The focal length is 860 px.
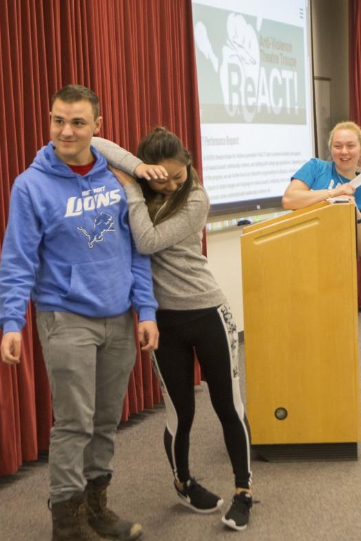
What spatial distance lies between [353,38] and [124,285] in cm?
541

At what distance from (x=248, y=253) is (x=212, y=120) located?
2.34 metres

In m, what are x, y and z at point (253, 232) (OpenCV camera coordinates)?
(0.29, -0.15, 3.37)

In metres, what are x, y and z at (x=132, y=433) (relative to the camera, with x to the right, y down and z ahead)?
(-0.22, 0.76, 4.06)

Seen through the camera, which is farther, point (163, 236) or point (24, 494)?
point (24, 494)

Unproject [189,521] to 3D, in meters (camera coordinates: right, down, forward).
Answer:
(0.03, 0.85, 2.95)

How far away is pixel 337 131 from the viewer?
378 centimetres

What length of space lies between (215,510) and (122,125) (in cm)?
205

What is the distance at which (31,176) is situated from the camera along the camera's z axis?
2513 mm

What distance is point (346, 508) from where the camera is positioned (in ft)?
9.88

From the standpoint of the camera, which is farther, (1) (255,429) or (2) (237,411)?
(1) (255,429)

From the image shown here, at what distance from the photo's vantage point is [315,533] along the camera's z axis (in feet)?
9.20

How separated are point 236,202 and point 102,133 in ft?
6.26

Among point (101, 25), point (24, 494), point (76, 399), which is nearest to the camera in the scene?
point (76, 399)

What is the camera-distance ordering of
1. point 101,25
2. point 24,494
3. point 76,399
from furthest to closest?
1. point 101,25
2. point 24,494
3. point 76,399

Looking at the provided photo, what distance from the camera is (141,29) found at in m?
4.46

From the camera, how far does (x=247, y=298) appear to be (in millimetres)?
3415

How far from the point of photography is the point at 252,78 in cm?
602

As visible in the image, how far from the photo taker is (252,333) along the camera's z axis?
135 inches

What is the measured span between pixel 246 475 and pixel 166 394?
38 cm

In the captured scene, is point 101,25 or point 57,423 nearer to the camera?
point 57,423

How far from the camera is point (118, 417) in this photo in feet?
8.92

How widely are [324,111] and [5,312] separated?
5.57 metres
